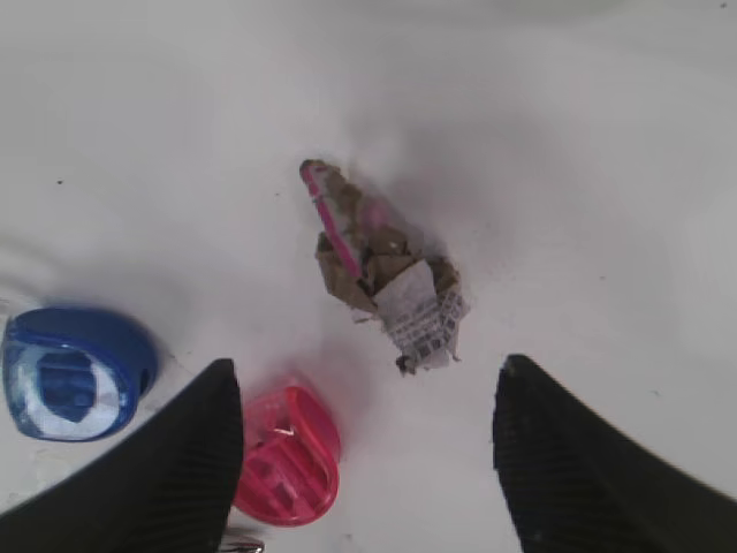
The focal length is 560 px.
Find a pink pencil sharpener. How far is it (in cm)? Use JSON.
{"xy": [288, 455], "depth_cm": 17.3}
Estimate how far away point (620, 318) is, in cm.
17.5
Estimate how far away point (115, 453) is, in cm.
8.2
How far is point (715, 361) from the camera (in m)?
0.180
